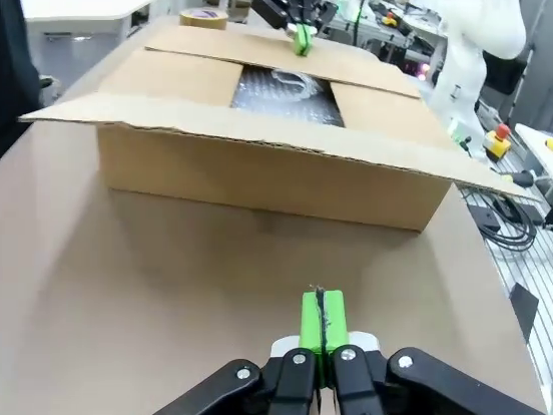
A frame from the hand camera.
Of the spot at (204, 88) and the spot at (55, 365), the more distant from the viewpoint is the spot at (204, 88).
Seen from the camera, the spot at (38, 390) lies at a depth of 188 mm.
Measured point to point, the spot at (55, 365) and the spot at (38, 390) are 24 mm apart.
